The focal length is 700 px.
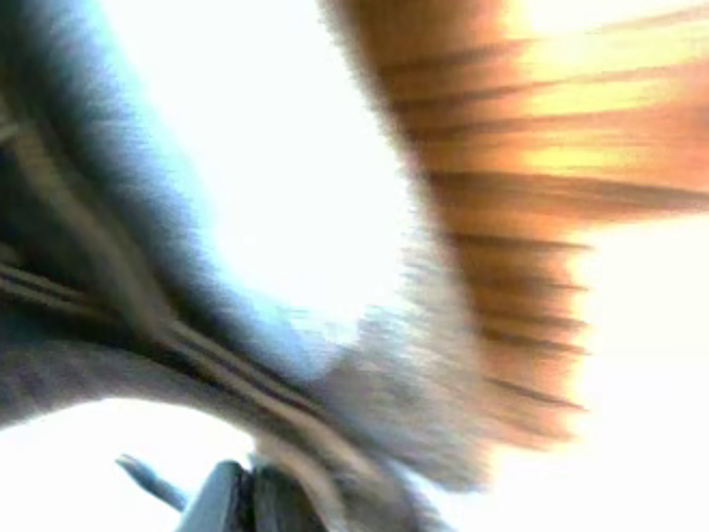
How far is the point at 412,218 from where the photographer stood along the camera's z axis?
0.329 ft

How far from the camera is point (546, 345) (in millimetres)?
103

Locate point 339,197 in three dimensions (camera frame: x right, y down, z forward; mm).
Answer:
(-3, -10, 103)

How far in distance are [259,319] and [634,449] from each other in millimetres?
63

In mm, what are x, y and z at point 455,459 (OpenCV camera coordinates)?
(17, 34, 128)

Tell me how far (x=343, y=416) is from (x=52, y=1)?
0.293ft

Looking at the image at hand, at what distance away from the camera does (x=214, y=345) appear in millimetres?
139

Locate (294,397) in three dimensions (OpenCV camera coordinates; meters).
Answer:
(-0.012, 0.026, 0.139)

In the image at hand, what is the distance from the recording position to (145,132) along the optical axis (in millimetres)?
110

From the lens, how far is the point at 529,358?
106 millimetres

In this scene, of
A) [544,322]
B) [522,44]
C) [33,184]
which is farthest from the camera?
[33,184]

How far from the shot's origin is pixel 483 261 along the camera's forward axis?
0.326 ft

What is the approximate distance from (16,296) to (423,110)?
0.301 feet

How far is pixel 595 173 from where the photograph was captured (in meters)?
0.085

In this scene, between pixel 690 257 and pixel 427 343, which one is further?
pixel 427 343

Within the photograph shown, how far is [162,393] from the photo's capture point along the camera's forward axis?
0.135 metres

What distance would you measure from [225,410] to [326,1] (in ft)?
0.273

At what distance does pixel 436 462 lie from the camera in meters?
0.131

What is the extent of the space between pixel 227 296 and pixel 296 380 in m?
0.021

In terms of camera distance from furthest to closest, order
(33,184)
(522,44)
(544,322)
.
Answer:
(33,184), (544,322), (522,44)

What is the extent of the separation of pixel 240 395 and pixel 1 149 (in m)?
0.066

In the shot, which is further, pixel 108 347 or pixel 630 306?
pixel 108 347

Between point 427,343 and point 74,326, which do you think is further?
point 74,326
